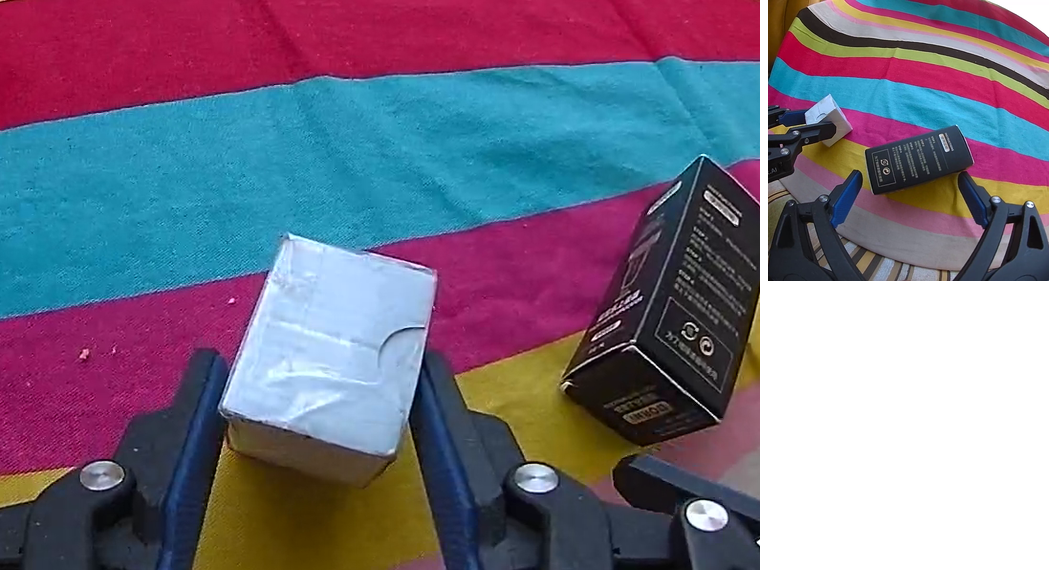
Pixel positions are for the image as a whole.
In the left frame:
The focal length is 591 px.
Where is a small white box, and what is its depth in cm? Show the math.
Position in the image: (334, 362)
Edge pixels: (245, 332), (415, 386)
Size in pixels = sqrt((415 - 245)^2 + (386 - 332)^2) = 178 px
Real size ≈ 3.2 cm
Distance = focal length * real size / size in pixels = 591 * 3.2 / 178 = 10.6 cm
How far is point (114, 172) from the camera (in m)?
0.165
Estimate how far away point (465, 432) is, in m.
0.088
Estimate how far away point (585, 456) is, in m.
0.144
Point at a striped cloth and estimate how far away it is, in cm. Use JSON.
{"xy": [230, 47], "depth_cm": 19.6}
